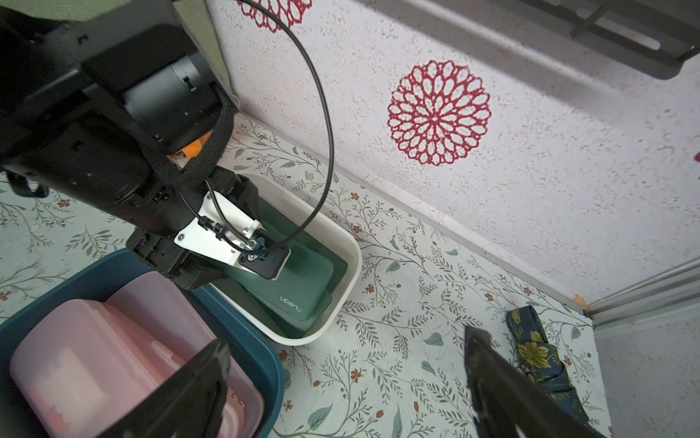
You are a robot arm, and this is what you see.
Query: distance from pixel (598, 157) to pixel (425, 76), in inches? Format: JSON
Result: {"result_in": 11}
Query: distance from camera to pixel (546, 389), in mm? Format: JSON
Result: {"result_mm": 331}
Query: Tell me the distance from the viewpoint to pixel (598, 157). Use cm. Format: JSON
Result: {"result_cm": 36}
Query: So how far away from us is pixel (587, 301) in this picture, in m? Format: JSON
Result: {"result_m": 0.50}
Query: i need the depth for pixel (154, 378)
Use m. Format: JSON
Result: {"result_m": 0.22}
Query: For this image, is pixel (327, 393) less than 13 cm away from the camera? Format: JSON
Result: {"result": false}
